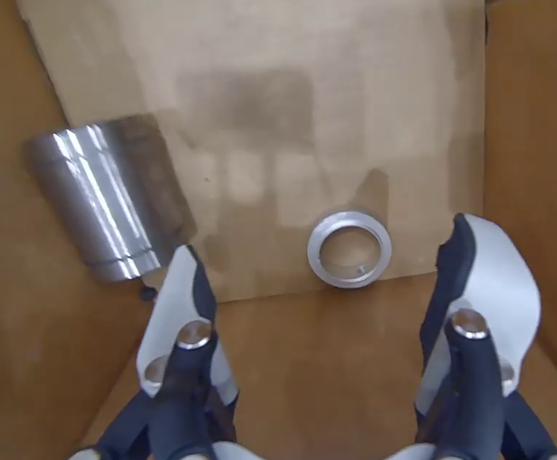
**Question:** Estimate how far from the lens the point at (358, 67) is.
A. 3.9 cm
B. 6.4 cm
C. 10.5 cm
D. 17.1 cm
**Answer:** D

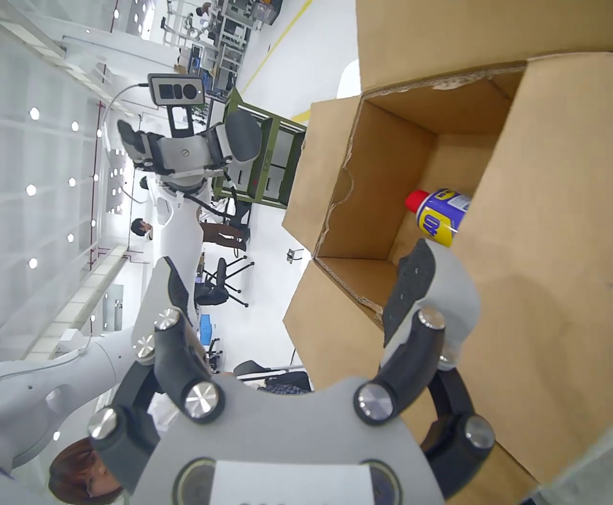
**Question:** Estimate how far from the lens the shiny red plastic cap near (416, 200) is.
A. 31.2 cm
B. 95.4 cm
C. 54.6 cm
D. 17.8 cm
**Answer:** A

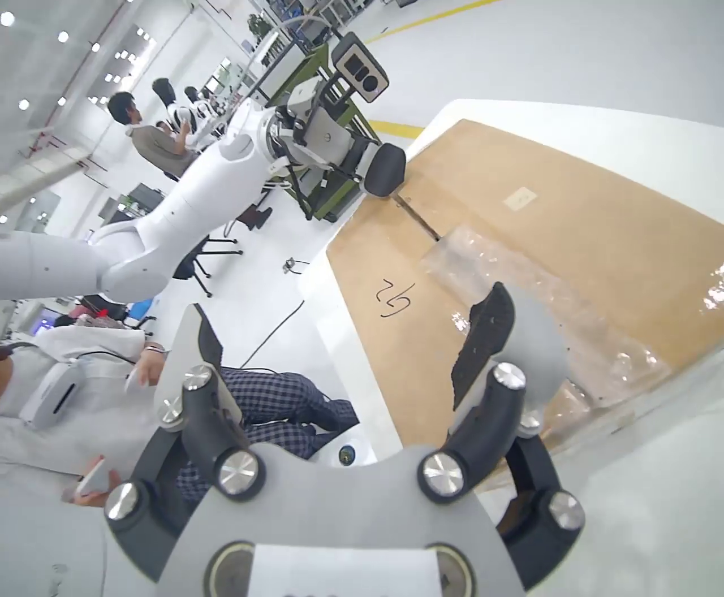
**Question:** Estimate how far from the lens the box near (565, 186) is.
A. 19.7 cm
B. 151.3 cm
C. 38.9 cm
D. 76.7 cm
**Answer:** A

